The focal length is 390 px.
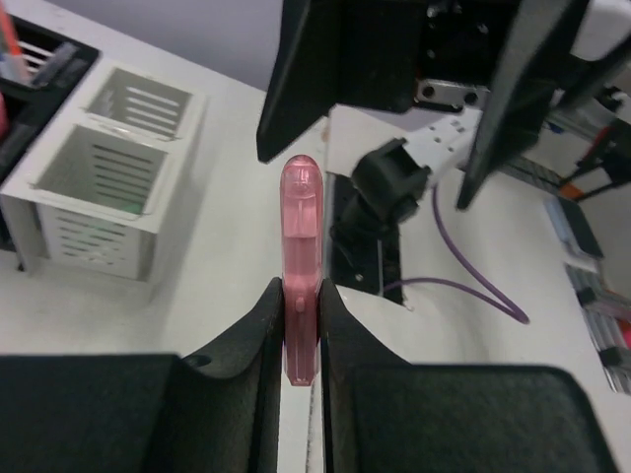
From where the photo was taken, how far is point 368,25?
17.0cm

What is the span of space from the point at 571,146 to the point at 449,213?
75.6cm

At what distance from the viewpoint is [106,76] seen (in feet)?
1.181

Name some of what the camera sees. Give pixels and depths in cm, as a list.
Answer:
- white organiser (108, 168): 35.3 cm

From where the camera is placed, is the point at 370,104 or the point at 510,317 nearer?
the point at 370,104

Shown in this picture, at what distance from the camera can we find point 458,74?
175mm

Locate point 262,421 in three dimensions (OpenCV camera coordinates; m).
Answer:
(-0.012, 0.037, 0.079)

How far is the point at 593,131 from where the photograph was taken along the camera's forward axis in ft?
3.805

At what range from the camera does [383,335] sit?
477 millimetres

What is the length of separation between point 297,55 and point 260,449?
0.128 metres

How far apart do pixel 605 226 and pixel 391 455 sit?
2614 mm

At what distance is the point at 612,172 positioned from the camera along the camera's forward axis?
1.712 meters

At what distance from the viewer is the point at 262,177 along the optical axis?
0.551 meters

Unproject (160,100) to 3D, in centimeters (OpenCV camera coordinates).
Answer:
(-16.9, -14.6, 40.0)

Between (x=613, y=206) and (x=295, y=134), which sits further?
(x=613, y=206)

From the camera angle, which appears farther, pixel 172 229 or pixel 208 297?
pixel 172 229

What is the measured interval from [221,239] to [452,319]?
0.335 m

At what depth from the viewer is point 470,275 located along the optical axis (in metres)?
0.614
